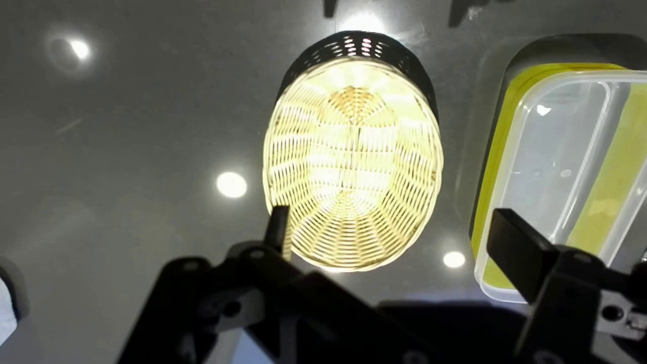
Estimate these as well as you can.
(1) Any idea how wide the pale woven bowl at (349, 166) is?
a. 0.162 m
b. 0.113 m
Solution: a
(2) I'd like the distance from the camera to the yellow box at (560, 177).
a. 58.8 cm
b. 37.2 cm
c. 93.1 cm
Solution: b
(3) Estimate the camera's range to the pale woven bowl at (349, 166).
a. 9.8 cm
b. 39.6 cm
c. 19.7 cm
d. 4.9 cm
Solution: b
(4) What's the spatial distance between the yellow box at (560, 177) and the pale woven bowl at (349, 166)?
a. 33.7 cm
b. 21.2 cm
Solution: b
